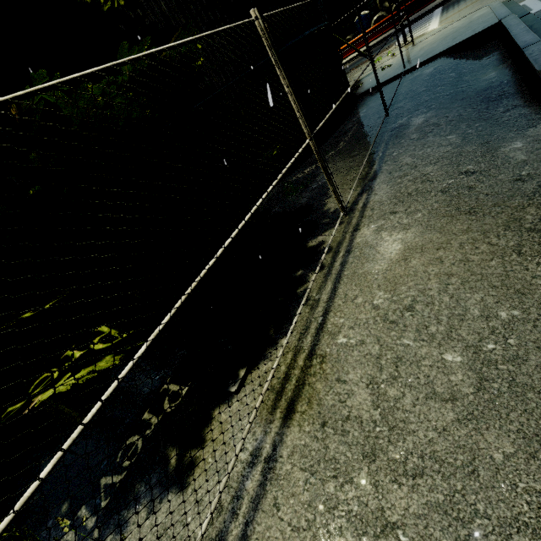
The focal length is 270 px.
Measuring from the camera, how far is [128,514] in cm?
275

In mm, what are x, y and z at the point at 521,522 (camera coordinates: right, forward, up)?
(1530, 1646, -1535)

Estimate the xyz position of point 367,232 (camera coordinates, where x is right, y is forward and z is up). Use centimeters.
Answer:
(151, 422, 60)

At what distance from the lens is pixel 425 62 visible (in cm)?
1016

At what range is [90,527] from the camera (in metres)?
2.87

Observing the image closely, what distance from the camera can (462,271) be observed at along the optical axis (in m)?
2.95

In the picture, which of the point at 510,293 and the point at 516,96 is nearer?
the point at 510,293

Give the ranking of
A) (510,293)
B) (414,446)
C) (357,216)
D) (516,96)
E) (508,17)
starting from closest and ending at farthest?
(414,446)
(510,293)
(357,216)
(516,96)
(508,17)

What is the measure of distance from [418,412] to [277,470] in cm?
132

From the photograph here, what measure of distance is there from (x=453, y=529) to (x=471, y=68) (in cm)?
1093

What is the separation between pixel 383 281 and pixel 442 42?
13.0 meters

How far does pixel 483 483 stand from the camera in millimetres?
1824

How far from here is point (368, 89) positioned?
11.6 m

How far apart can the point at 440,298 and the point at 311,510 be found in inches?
89.5

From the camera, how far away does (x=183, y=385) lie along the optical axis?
3.80 metres

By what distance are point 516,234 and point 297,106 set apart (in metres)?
3.21

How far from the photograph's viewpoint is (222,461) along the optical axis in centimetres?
265

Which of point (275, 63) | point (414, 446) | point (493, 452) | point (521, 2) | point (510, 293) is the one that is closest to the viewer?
point (493, 452)

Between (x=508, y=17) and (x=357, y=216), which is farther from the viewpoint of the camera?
(x=508, y=17)

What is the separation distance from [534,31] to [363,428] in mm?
10705

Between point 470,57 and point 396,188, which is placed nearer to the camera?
point 396,188

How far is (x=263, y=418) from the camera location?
2.76 metres

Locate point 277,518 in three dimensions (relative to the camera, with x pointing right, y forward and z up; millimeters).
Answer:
(56, 2100, -1926)
